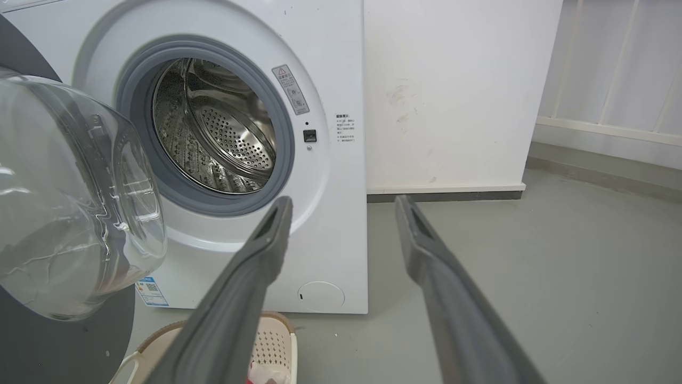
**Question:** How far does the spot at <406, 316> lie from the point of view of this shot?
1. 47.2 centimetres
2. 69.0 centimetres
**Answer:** 2

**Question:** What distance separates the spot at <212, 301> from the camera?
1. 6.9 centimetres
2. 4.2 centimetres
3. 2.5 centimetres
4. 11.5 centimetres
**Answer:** 1

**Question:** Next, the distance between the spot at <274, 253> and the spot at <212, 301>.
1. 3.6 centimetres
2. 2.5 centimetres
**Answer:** 2

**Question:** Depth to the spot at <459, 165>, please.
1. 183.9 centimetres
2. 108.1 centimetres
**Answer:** 2

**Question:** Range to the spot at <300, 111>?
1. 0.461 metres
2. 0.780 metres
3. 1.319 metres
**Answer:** 1

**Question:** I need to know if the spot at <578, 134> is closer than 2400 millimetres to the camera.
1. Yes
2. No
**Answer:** 1

